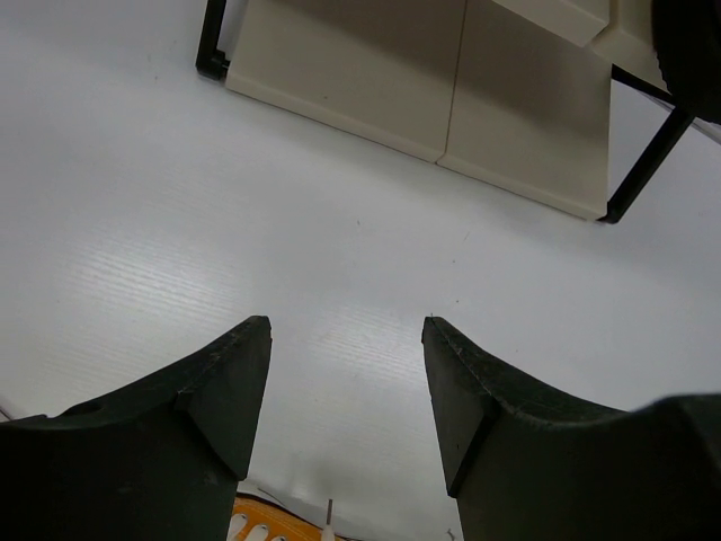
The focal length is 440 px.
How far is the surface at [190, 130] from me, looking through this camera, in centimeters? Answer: 40.3 centimetres
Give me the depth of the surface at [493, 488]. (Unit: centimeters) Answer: 7.7 centimetres
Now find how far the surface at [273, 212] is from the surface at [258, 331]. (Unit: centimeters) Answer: 30.1 centimetres
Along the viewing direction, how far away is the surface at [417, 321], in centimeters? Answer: 45.3 centimetres
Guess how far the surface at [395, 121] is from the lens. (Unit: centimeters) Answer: 44.9 centimetres
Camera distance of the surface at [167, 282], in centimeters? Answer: 37.7 centimetres
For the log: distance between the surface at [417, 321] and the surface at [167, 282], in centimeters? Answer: 24.0 centimetres
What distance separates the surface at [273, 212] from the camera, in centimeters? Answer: 41.8 centimetres
